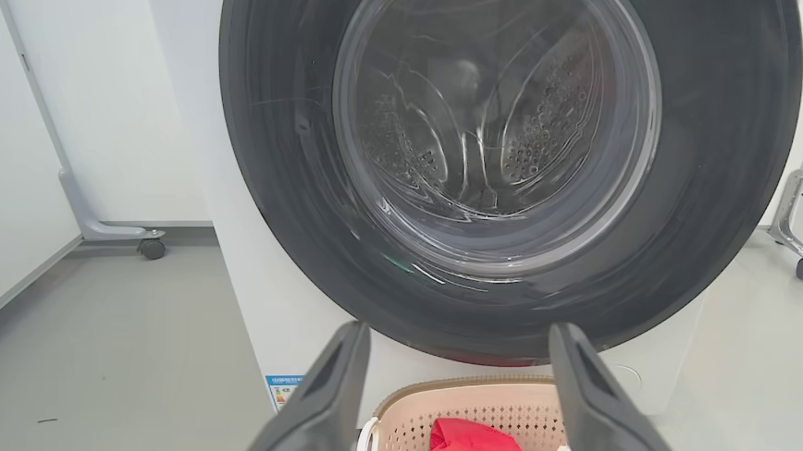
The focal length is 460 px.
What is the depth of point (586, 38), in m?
0.400
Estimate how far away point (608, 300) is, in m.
0.453
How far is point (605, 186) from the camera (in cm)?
45.8
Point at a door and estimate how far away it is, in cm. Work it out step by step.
Position in the image: (727, 122)
Edge pixels: (235, 151), (788, 151)
Span in pixels = 788 - 235 = 553 px
Real span ≈ 44.9 cm
Distance from the camera = focal length · real span / span in pixels = 460 · 44.9 / 553 = 37.3 cm
